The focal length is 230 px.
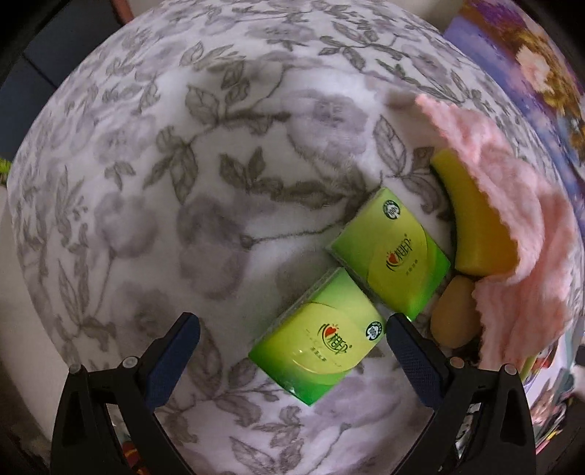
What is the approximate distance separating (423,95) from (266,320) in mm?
179

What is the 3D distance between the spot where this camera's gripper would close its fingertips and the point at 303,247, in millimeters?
37

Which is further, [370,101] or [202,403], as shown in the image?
[370,101]

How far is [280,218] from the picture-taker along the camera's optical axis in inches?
5.20

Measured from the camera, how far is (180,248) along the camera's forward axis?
0.128m

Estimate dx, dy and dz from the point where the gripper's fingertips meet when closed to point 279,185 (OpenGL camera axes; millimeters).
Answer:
(-7, 75, -3)

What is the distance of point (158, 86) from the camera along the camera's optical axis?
0.454 feet

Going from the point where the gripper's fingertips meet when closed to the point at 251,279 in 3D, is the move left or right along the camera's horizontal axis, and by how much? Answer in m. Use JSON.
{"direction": "left", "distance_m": 0.023}

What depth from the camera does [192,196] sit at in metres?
0.131

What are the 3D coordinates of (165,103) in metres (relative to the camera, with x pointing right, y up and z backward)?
(-0.106, 0.124, -0.137)

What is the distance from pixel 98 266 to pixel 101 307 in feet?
0.103

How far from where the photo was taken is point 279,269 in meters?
0.130

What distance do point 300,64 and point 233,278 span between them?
0.183 meters

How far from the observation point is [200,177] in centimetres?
13.2

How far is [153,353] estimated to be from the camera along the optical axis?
69 mm

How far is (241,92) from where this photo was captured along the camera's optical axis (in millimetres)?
139

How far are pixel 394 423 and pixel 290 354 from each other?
11.7cm

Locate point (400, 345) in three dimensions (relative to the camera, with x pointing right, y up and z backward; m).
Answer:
(0.051, -0.045, -0.090)

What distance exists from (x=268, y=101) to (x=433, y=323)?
196mm

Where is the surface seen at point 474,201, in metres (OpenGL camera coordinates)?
(0.116, 0.032, -0.105)

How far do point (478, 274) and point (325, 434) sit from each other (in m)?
0.151

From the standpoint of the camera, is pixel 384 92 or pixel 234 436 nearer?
pixel 234 436

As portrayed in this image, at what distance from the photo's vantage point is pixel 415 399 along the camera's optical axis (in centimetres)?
12.4

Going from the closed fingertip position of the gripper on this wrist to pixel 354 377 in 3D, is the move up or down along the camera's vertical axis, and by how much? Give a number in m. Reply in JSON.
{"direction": "down", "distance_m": 0.047}
